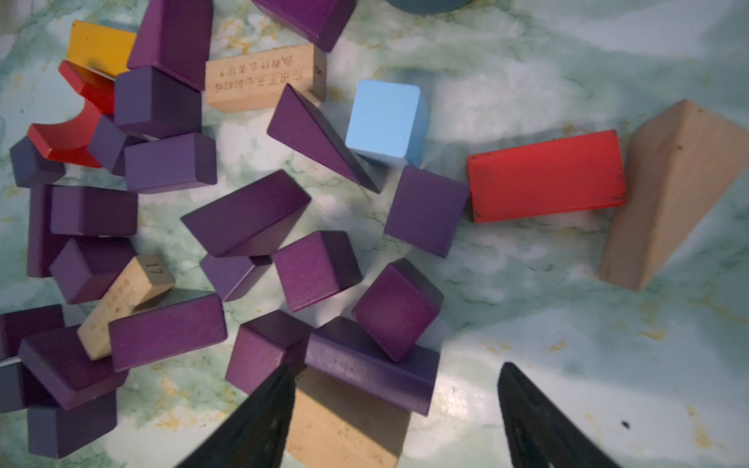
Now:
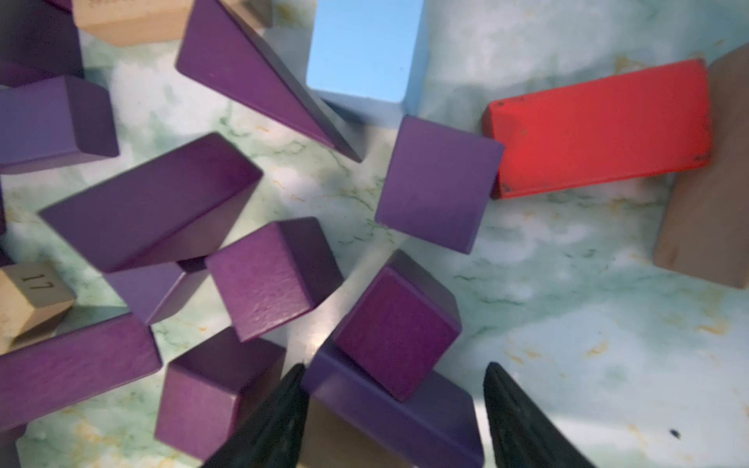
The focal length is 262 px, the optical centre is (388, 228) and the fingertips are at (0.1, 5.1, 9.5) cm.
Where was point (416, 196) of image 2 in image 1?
[412, 218]
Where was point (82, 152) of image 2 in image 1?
[197, 181]
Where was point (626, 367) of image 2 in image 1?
[581, 363]
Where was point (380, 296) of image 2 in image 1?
[384, 284]
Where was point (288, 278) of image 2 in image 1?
[324, 269]
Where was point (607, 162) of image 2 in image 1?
[549, 199]
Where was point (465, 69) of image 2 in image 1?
[455, 131]
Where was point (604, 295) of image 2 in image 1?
[562, 301]
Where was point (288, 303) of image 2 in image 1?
[324, 286]
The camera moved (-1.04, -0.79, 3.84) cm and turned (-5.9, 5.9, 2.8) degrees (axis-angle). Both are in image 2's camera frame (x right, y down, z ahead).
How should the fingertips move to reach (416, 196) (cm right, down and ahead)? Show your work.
In image 1: (412, 218)
Lens distortion: small
With the camera's turn undone = (412, 218) rotated by (5.9, -5.9, -2.8) degrees = (384, 190)
Parallax in x = 384 - 416 = -32 px
Pixels from centre = 384 - 388 = -4 px
Depth = (focal length · move right - pixels from centre · move ahead) / parallax = (262 · (-1.04) - (-4) · 3.84) / (-32) = (-272.48 - (-15.36)) / (-32) = -257.12 / (-32) = 8.0 cm
Right of the camera = (x - centre x) · depth / focal length = (416 - 388) · 8.0 / 262 = 0.9 cm
Down from the camera = (y - centre y) · depth / focal length = (196 - 228) · 8.0 / 262 = -1.0 cm
From the fingertips = (right, down, depth) - fingertips = (0.9, -1.0, 8.0) - (0.1, 5.1, 9.5) = (0.8, -6.1, -1.5) cm
Between the fingers? no
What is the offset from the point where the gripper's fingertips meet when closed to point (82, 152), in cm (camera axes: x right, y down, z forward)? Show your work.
In image 1: (197, 181)
Lens distortion: small
With the camera's turn undone = (197, 181) rotated by (5.9, -5.9, -2.8) degrees = (144, 158)
Parallax in x = 144 - 82 = 62 px
Pixels from centre = 144 - 388 = -244 px
Depth = (focal length · move right - pixels from centre · move ahead) / parallax = (262 · (-1.04) - (-244) · 3.84) / 62 = (-272.48 - (-936.96)) / 62 = 664.48 / 62 = 10.7 cm
Right of the camera ≈ -12.6 cm
Down from the camera ≈ -2.9 cm
From the fingertips = (right, down, depth) - fingertips = (-12.6, -2.9, 10.7) - (0.1, 5.1, 9.5) = (-12.7, -8.0, 1.2) cm
Between the fingers? no
